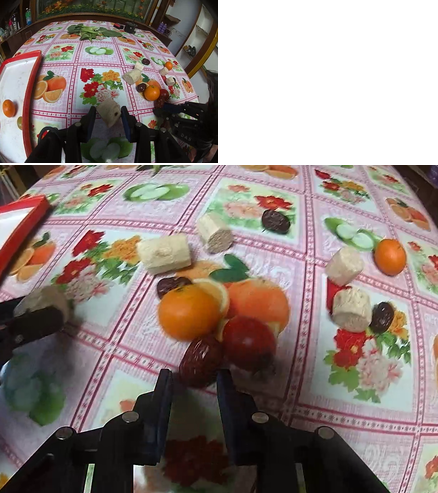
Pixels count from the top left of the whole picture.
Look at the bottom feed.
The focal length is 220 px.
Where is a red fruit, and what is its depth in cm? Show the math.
Location: (249, 341)
Edge pixels: (240, 368), (255, 320)
Size in pixels = sqrt((255 - 240)^2 + (368 - 320)^2) = 50 px
Actual size ≈ 2.8 cm
Depth = focal length * actual size / size in pixels = 220 * 2.8 / 50 = 12.3 cm
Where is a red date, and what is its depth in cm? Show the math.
Location: (200, 354)
Edge pixels: (191, 387), (211, 336)
Size in pixels = sqrt((211 - 191)^2 + (387 - 336)^2) = 55 px
Actual size ≈ 3.1 cm
Depth = focal length * actual size / size in pixels = 220 * 3.1 / 55 = 12.4 cm
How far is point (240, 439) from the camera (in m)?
0.069
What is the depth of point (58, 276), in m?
0.186
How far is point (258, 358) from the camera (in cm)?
11.2
